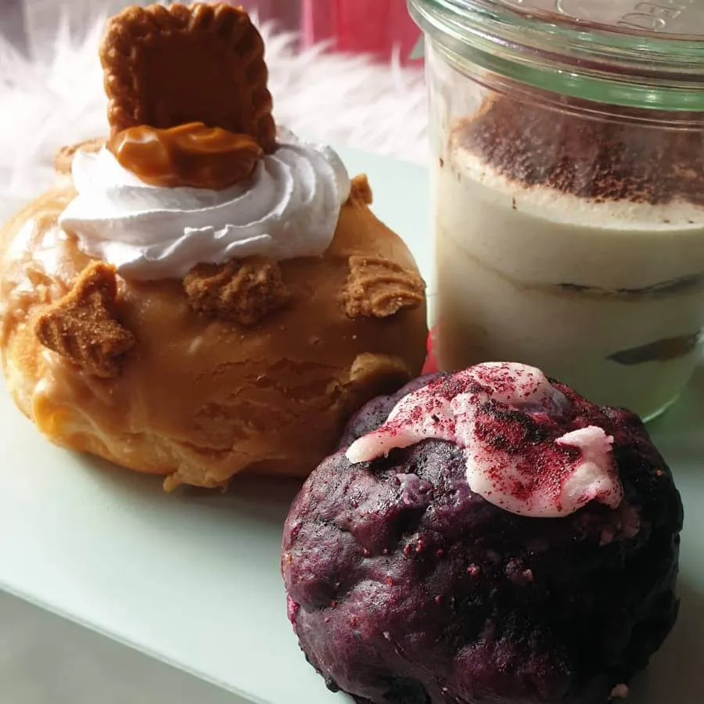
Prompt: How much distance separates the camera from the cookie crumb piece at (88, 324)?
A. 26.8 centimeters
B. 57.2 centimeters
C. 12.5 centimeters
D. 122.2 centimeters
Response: A.

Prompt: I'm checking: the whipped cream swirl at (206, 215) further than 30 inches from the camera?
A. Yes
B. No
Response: B.

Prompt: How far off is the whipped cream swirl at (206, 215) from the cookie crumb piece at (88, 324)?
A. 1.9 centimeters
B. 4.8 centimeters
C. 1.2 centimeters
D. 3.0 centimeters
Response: D.

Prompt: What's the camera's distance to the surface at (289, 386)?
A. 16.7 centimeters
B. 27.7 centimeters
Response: B.

